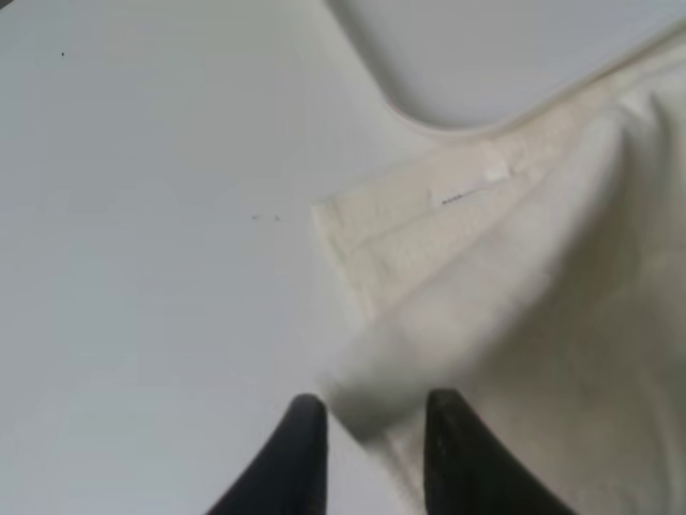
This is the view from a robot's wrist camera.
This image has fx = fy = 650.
Please compute the straight-line distance between pixel (254, 409) and pixel (122, 180). Give it in mm.
Answer: About 99 mm
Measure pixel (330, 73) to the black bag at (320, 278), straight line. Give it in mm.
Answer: Not visible
How far is pixel (229, 421) from me, looking through this camera (mm)?
Answer: About 213 mm
